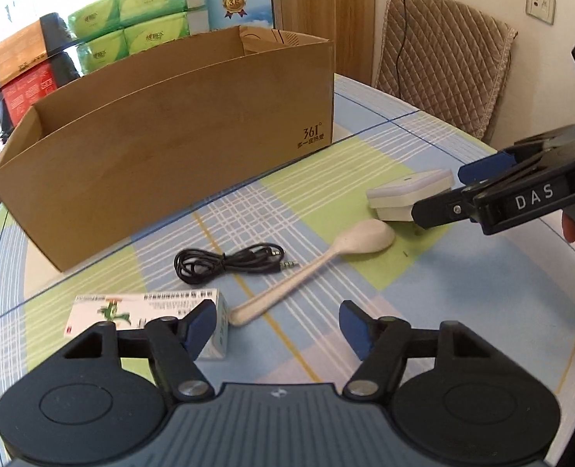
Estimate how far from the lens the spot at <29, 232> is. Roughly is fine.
About 18 centimeters.
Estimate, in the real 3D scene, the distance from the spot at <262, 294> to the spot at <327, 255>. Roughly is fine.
About 6 centimeters.
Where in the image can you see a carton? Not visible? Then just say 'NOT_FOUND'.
<145, 310>
